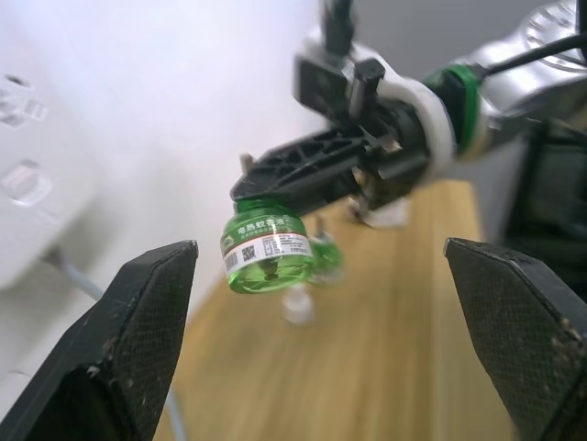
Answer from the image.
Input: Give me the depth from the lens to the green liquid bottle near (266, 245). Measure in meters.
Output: About 0.159 metres.
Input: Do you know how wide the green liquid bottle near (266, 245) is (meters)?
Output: About 0.040 metres.
